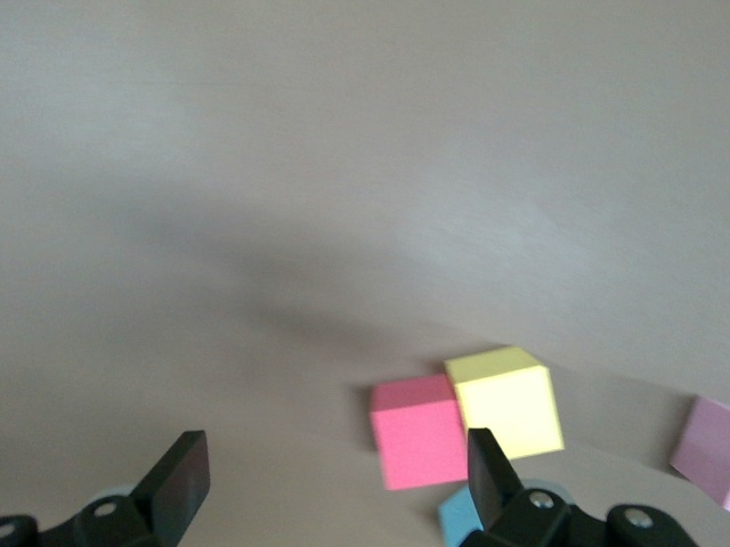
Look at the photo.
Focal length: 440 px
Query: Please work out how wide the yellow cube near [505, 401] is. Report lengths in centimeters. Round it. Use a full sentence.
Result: The real-world width of the yellow cube near [505, 401] is close to 6 centimetres.
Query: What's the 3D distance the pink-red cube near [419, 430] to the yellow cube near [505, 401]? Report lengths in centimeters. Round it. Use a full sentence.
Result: As the crow flies, the pink-red cube near [419, 430] to the yellow cube near [505, 401] is 6 centimetres.
